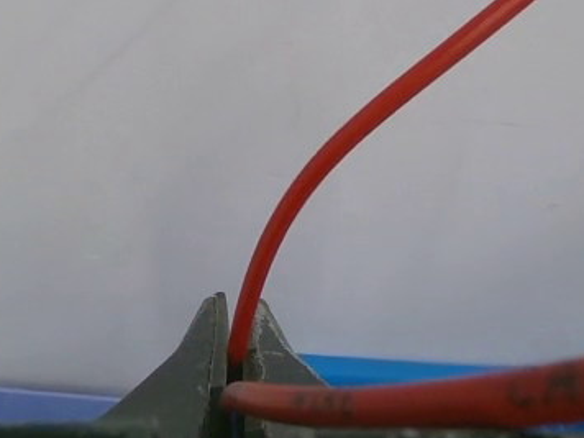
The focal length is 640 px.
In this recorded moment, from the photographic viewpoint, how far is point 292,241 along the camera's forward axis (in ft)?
0.942

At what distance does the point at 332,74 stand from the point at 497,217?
3.98 inches

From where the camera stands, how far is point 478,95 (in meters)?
0.241

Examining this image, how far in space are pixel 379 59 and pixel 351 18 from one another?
0.061ft

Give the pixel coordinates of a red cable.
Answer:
[402,87]

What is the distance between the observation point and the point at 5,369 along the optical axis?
347mm

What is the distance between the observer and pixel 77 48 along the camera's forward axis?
22.3cm

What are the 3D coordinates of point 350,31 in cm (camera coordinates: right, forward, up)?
(2.0, 22.4, 6.4)

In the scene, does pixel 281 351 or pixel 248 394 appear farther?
pixel 281 351

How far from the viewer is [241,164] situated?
25.9 centimetres

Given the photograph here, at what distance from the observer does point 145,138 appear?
0.818 ft

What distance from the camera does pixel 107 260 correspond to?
29.2cm

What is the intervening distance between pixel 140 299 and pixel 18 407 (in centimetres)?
11.5

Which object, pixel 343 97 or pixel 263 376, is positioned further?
pixel 343 97

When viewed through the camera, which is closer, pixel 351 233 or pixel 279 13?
pixel 279 13

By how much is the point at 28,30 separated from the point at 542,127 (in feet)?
0.629

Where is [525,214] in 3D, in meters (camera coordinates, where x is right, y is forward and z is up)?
(0.099, 0.280, 0.002)

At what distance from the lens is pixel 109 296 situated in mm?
308
